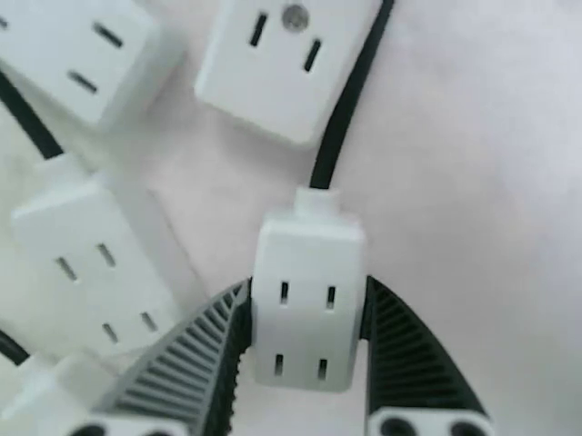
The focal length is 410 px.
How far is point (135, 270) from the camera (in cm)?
10.6
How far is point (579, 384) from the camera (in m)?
0.135
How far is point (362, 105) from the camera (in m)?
0.110
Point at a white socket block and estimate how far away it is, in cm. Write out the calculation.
Location: (308, 254)
Opposite edges: (297, 388), (319, 190)
Size in pixels = √((319 - 297)² + (388 - 190)²) = 199 px
Physical size ≈ 5.3 cm
Depth = focal length × physical size / size in pixels = 410 × 5.3 / 199 = 10.9 cm
